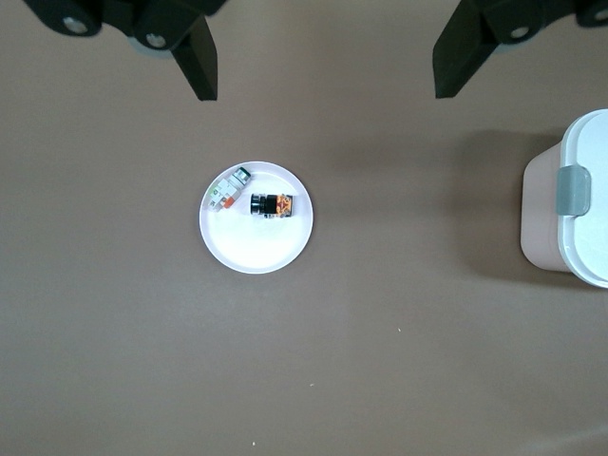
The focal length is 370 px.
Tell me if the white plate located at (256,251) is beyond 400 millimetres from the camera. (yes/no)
Yes.
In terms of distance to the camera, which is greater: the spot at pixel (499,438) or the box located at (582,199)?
The spot at pixel (499,438).
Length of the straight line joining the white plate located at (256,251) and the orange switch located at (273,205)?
Roughly 82 millimetres.
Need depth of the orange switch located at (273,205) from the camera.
Roughly 590 millimetres.
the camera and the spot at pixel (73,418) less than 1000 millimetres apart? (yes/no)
Yes.
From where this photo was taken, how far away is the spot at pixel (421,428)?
Roughly 586 millimetres.
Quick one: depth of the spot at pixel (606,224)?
Roughly 468 millimetres.
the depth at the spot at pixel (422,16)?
Roughly 658 millimetres.
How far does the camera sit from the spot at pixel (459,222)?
Roughly 622 millimetres.
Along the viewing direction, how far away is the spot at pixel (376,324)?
Roughly 602 millimetres.
